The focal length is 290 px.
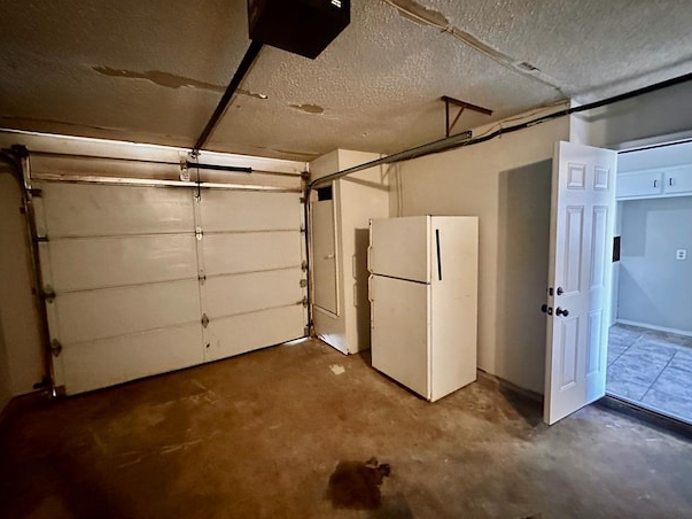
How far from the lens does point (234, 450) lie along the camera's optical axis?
7.08 feet

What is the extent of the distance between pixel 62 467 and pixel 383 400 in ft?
7.81

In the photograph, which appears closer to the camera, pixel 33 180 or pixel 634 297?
pixel 33 180

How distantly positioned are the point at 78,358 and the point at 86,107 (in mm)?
2361

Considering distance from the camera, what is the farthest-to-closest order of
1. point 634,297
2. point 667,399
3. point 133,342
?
point 634,297
point 133,342
point 667,399

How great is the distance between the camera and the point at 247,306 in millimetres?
3786

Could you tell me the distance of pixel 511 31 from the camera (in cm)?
142

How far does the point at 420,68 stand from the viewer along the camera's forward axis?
171 centimetres

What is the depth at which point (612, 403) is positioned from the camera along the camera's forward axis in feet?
8.17

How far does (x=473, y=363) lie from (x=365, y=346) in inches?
53.5

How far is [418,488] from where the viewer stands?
1.78 meters

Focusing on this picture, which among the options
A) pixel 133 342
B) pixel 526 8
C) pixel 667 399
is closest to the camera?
pixel 526 8

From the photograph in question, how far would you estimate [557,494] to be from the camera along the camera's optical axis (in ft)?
5.63

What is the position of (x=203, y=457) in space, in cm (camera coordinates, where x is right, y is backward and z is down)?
(-101, -209, 139)

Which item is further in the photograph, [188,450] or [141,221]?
[141,221]

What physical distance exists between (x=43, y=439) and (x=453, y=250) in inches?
144

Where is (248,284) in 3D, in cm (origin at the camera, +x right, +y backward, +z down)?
(-127, -378, 31)

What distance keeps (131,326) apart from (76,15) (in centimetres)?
283

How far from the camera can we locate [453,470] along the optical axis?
191 cm

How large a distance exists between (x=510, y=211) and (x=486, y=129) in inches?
33.3

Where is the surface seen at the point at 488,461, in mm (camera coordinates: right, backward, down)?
(935, -1971, 1325)

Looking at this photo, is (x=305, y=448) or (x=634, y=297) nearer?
(x=305, y=448)

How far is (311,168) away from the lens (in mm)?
4036
